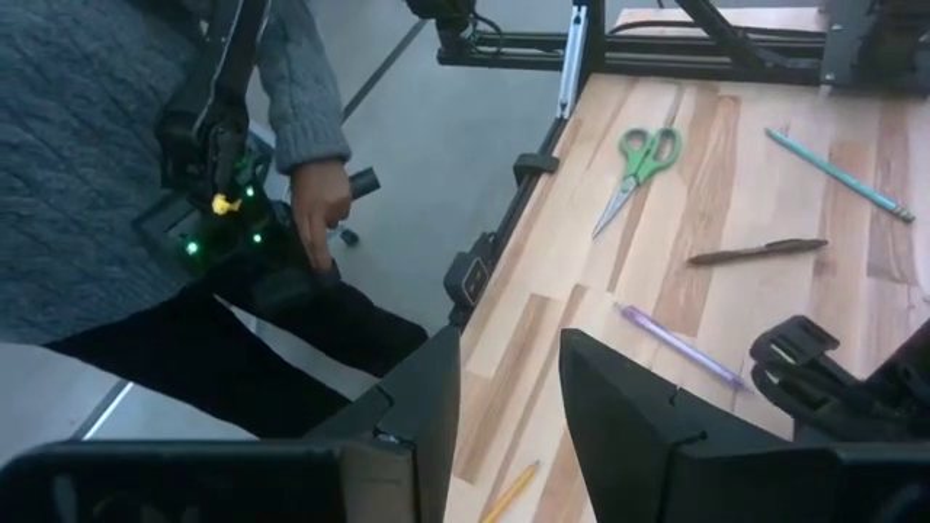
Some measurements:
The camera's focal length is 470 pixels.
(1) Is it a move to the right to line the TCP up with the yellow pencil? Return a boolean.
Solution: True
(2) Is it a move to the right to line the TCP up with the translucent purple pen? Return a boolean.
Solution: True
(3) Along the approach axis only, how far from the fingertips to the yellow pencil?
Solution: 24.0 cm along the approach axis.
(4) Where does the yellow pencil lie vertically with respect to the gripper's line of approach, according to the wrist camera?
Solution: Should be 27.5 cm down.
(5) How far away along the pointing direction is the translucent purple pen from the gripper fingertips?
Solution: That'd be 35.0 cm.
